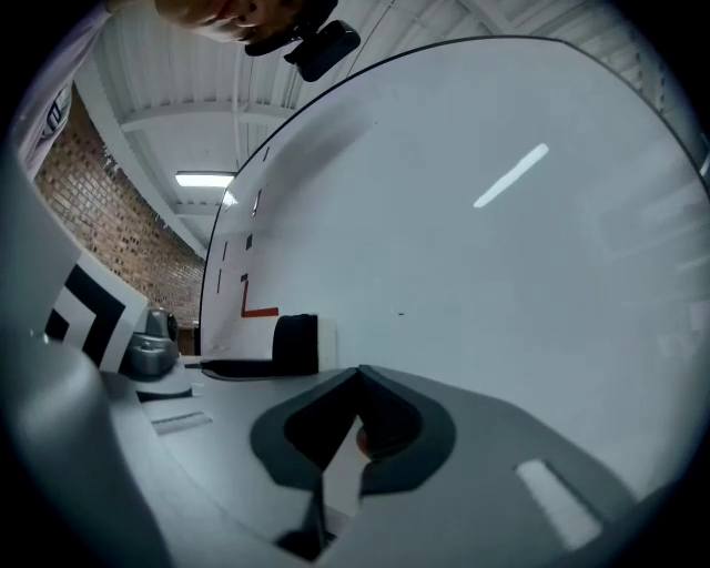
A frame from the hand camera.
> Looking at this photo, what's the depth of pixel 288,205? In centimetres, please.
22.5 cm
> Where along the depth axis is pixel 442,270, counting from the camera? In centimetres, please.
10.9 cm
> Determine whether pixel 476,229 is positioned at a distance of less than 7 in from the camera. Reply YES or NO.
YES
